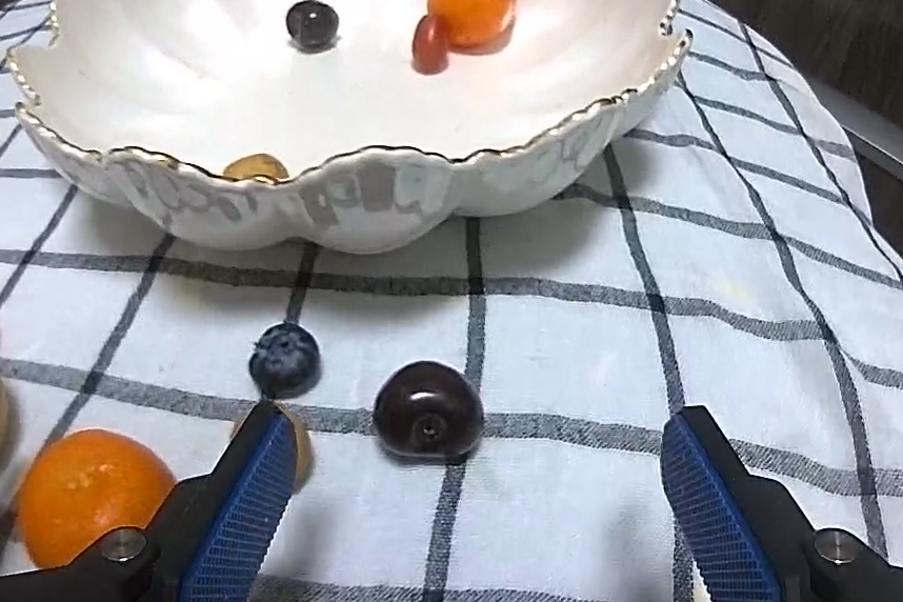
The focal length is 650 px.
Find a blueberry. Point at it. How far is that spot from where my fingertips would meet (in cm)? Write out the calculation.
Where the fingertips would meet: pixel (483, 417), depth ≈ 12.9 cm
Blueberry: pixel (285, 360), depth ≈ 17.7 cm
Ahead = object depth - fingertip depth = 17.7 - 12.9 = 4.8 cm
Right of the fingertips ≈ -5.6 cm
Down from the fingertips ≈ -0.2 cm
Distance = sqrt(ahead^2 + right^2 + down^2) = sqrt(4.8^2 + (-5.6)^2 + (-0.2)^2) = 7.4 cm
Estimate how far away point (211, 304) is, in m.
0.21
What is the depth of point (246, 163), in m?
0.21
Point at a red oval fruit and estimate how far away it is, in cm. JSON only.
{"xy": [430, 46], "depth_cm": 29.9}
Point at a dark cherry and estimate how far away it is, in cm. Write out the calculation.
Pixel: (425, 407)
Opposite edges: (375, 404), (483, 416)
Size in the image = sqrt((483 - 375)^2 + (416 - 404)^2) = 109 px
True size ≈ 2.8 cm
Depth = focal length * true size / size in the image = 650 * 2.8 / 109 = 16.7 cm
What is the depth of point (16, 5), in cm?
39.0
